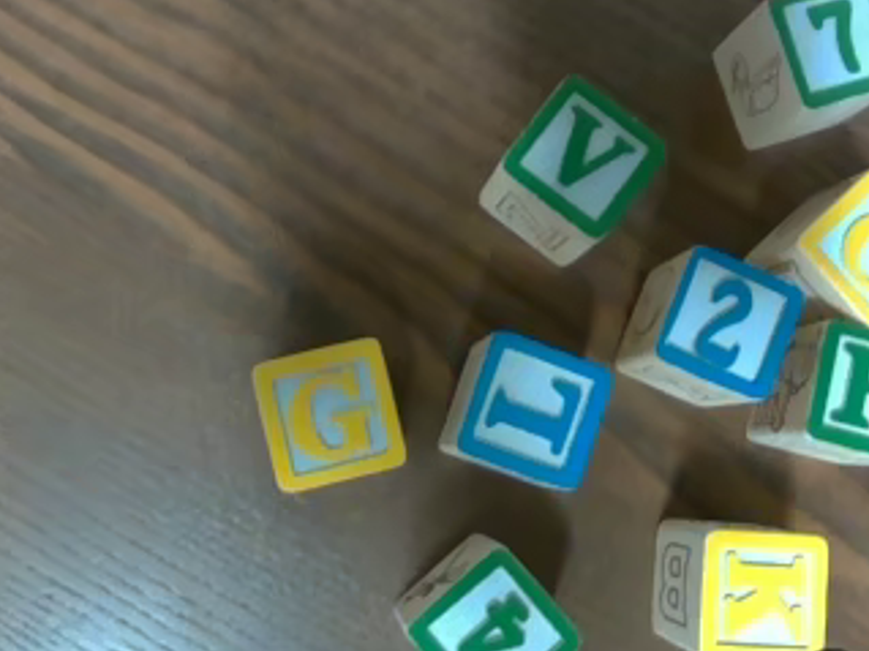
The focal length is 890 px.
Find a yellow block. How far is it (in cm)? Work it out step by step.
Position in the image: (333, 429)
Endpoints: (264, 432), (391, 400)
Apparent size = sqrt((391 - 264)^2 + (432 - 400)^2) = 131 px
True size: about 3.0 cm
Depth = focal length * true size / apparent size = 890 * 3.0 / 131 = 20.4 cm
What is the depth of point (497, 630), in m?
0.20
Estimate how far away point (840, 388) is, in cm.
20.8
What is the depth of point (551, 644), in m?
0.20
